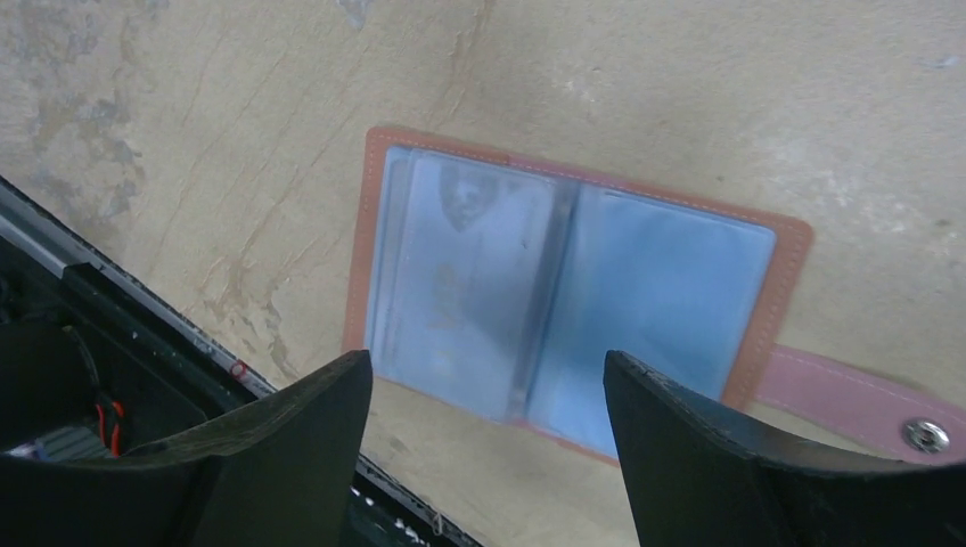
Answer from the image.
Input: Out of the snap stud @ column 925, row 433 and the holder @ column 673, row 286, which is closer to the end effector?
Output: the holder
